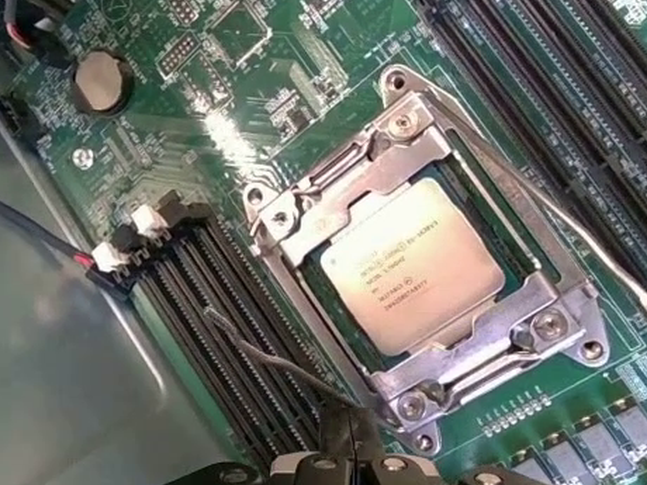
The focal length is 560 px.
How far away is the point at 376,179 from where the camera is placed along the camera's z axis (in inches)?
6.41

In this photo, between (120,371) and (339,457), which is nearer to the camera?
(339,457)

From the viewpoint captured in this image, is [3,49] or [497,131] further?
[3,49]

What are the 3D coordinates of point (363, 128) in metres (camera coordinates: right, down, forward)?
(0.012, -0.033, 0.166)

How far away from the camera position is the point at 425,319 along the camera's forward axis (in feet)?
0.527

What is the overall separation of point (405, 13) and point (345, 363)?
0.349 feet

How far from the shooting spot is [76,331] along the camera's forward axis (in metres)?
0.172

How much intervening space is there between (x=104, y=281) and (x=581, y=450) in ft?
0.521

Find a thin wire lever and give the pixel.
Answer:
(605, 257)

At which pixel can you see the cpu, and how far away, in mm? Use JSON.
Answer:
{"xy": [411, 264], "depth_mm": 161}

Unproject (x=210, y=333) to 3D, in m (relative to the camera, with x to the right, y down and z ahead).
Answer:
(-0.039, 0.031, 0.186)

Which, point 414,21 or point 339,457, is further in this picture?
point 414,21

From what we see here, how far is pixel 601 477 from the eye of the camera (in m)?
0.155

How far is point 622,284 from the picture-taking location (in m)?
0.151

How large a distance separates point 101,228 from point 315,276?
0.085 m

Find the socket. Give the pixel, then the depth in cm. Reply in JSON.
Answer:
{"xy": [276, 222], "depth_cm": 17.4}

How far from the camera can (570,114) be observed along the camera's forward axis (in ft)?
0.489

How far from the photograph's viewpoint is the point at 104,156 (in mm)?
199

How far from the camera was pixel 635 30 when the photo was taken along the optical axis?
14.7 centimetres

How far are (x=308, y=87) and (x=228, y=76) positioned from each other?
0.028m
